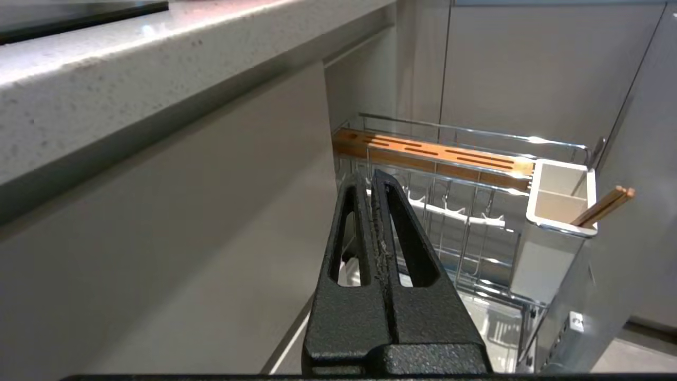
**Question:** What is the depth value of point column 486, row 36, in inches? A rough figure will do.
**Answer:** 24 inches.

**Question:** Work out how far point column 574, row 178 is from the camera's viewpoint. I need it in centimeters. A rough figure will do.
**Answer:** I'd say 52 centimeters.

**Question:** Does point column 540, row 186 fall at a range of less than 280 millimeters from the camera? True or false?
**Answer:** false

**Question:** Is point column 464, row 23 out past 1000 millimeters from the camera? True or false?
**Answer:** false

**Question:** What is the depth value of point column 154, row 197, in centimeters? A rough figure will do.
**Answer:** I'd say 26 centimeters.

